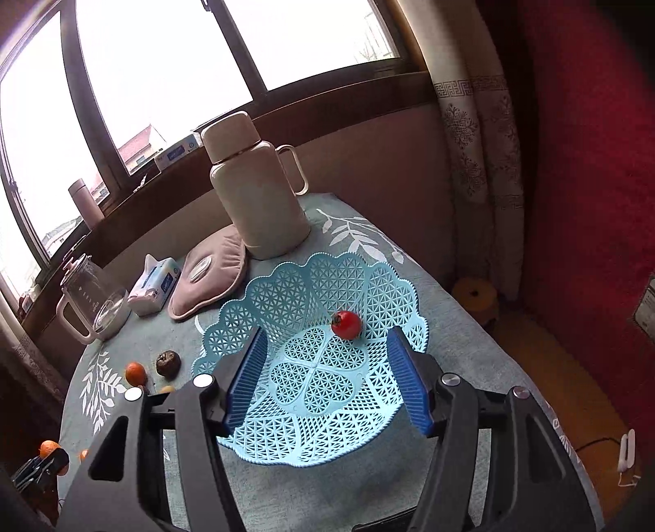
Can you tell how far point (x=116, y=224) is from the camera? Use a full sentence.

The scene depth at point (x=116, y=224) is 52.1 centimetres.

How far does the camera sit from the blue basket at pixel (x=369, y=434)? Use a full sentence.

From the lens, the blue basket at pixel (x=369, y=434) is about 12.7 centimetres away.

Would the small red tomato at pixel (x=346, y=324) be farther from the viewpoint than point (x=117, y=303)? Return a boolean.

false

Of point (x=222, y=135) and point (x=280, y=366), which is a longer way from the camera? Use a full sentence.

As for point (x=222, y=135) and point (x=280, y=366), the farther away is point (x=222, y=135).

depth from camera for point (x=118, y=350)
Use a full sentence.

The camera is separated from point (x=118, y=350) by 36.9 centimetres.

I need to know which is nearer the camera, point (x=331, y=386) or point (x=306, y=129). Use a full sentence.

The nearer to the camera, of point (x=331, y=386) and point (x=306, y=129), is point (x=331, y=386).

